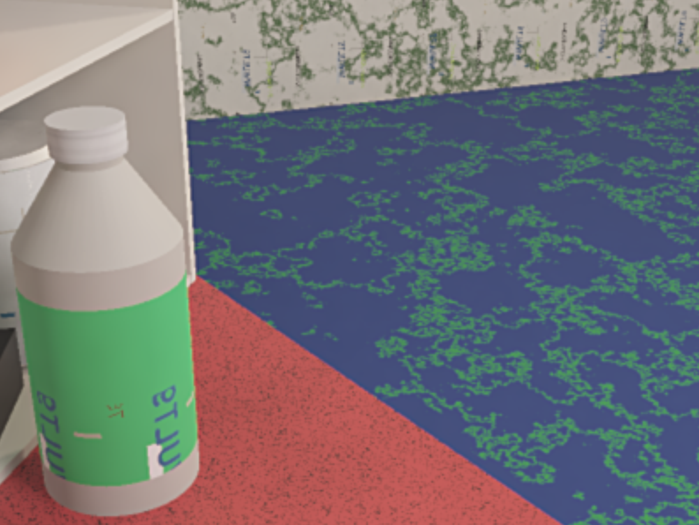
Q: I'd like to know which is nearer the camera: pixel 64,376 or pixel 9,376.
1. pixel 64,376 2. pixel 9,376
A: 1. pixel 64,376
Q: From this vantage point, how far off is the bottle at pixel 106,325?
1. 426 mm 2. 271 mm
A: 1. 426 mm
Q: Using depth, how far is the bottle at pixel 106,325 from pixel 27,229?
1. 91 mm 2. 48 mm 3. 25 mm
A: 2. 48 mm
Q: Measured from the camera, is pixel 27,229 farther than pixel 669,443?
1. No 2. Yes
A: 1. No
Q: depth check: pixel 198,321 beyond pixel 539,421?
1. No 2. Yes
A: 1. No
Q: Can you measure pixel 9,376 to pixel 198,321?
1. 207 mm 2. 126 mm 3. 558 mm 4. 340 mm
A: 2. 126 mm
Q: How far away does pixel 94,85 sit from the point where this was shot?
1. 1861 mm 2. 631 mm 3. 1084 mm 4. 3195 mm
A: 2. 631 mm
